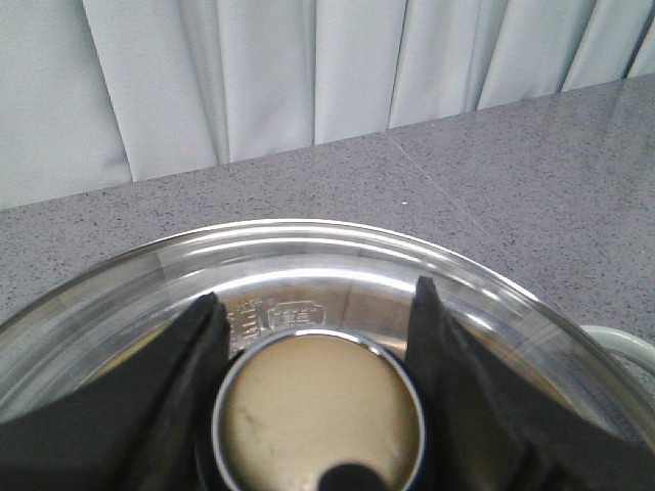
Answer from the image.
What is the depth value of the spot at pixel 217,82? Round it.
About 18 inches.

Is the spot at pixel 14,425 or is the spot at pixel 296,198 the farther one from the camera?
The spot at pixel 296,198.

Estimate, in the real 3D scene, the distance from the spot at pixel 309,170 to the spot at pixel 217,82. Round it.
About 5 inches.

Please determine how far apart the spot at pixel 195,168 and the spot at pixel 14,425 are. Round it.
About 18 inches.

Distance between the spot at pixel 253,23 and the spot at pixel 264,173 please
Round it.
About 6 inches.

